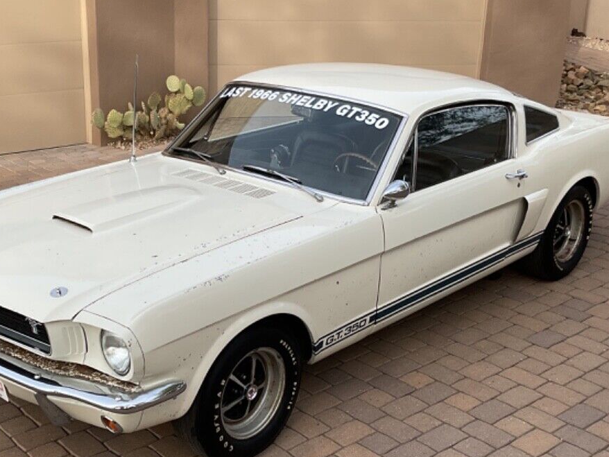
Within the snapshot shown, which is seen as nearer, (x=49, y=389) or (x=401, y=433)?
(x=49, y=389)

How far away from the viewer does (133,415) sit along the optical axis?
3640 millimetres

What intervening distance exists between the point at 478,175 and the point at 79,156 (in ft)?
16.5

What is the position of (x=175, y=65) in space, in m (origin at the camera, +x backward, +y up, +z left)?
(-9.90, 1.71, 1.35)

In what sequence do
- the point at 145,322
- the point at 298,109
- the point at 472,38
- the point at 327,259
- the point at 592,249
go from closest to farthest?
1. the point at 145,322
2. the point at 327,259
3. the point at 298,109
4. the point at 592,249
5. the point at 472,38

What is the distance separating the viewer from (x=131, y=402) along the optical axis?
11.9 ft

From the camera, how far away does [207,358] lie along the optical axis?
3879 mm

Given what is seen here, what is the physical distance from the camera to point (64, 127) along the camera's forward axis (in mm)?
9585

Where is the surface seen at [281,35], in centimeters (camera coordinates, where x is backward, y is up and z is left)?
(-1039, 212, 26)

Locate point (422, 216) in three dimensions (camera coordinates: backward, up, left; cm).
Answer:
(-490, 6, -61)

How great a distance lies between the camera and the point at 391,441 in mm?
4550

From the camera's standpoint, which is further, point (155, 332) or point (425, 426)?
point (425, 426)

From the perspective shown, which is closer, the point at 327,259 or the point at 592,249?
the point at 327,259

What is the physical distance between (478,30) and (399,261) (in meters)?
6.95

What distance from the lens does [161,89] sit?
32.4 feet

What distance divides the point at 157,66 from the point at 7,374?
6.36 metres

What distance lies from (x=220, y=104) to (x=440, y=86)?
1295mm

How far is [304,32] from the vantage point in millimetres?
10469

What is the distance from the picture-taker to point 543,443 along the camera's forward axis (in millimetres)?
4575

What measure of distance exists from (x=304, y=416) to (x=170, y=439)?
693 mm

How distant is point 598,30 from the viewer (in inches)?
651

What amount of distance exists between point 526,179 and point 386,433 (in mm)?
1941

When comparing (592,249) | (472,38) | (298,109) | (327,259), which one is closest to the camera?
(327,259)
